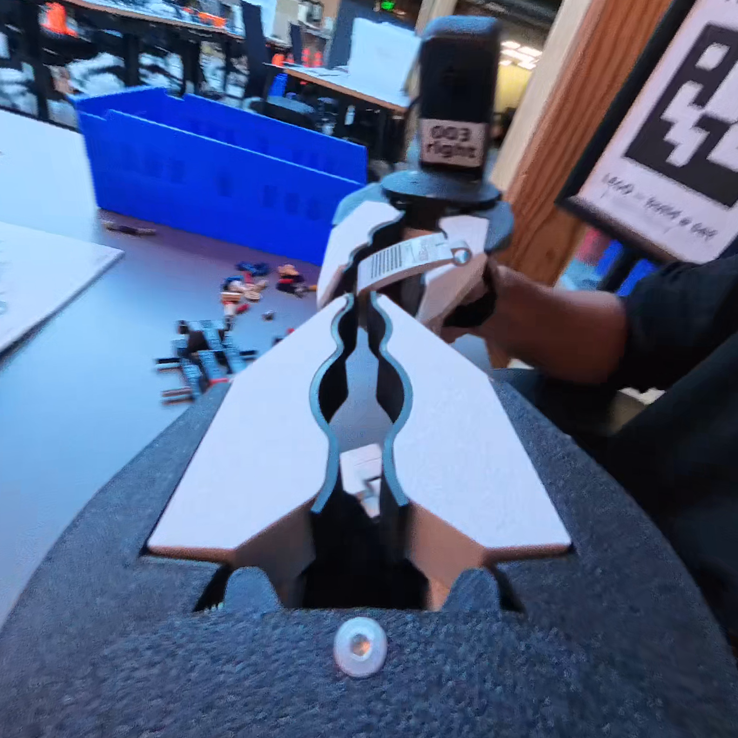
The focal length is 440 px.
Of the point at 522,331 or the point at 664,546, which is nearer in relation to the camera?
the point at 664,546

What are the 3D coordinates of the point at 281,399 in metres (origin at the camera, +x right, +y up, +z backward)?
(-0.018, -0.006, -0.092)

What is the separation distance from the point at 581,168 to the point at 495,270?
409 millimetres

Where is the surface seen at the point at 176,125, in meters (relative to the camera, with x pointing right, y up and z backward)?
(-0.261, 0.331, -0.569)

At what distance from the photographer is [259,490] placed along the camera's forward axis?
0.074 m

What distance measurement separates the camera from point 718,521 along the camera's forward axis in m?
0.281

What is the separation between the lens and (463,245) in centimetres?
15.5

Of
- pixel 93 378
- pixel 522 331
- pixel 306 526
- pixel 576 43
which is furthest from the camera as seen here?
pixel 576 43

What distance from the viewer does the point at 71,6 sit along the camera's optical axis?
2.272 meters

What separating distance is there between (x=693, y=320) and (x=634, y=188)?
0.285 metres

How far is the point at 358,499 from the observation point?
25.7 centimetres

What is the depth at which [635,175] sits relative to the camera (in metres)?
0.555

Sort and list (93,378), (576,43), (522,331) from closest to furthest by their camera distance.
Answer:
1. (93,378)
2. (522,331)
3. (576,43)

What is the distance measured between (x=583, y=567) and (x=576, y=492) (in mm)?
13

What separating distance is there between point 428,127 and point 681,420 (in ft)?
0.913

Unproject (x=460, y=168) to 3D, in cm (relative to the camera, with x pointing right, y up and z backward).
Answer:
(5.9, 13.1, -27.5)

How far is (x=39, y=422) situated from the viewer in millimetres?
235

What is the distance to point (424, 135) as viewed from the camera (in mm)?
264

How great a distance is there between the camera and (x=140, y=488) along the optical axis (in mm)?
74

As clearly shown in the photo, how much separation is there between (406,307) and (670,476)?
26.6 cm

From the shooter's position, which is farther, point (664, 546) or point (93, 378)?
point (93, 378)

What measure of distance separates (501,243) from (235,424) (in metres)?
0.178
